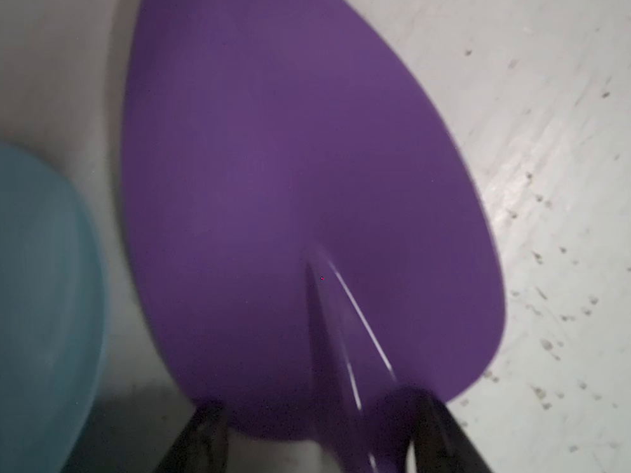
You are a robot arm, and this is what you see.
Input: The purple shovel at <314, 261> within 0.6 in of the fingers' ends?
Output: Nope.
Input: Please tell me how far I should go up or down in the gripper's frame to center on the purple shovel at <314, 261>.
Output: 1.4 in up.
